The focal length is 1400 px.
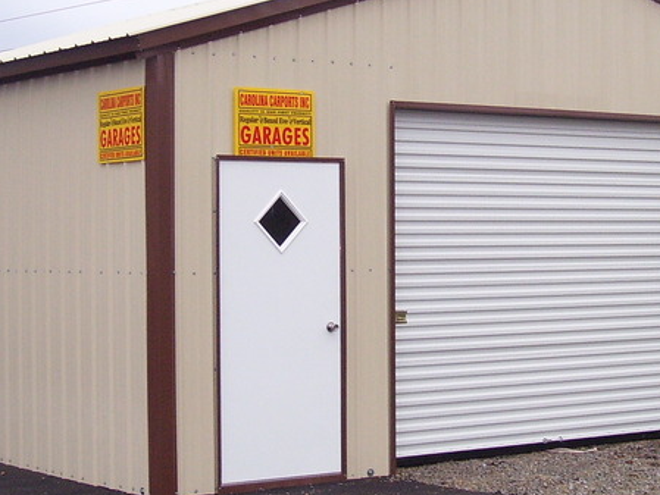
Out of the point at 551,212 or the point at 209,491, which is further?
the point at 551,212

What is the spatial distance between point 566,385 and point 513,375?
1.90ft

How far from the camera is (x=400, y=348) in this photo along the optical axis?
426 inches

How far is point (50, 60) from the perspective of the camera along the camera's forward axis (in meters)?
10.7

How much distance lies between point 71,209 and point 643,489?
4715 millimetres

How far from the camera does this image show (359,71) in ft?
34.5

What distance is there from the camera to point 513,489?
10.0 m

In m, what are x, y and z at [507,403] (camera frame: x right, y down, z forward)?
(1.45, 1.27, 11.40)

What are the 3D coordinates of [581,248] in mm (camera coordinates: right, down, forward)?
(2151, 12, 11895)

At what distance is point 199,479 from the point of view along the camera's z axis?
9782 mm

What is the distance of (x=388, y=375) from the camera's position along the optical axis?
34.7 feet

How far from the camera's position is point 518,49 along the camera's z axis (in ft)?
37.2

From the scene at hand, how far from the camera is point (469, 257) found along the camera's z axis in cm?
1125

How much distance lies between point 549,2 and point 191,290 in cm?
403

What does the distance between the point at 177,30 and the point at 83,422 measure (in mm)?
3033

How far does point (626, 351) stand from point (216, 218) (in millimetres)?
4199

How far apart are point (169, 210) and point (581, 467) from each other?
3815mm

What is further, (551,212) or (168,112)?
(551,212)

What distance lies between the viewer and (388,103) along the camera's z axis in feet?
34.9

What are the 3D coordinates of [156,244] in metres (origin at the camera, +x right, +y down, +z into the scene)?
(-1.19, -0.02, 9.65)
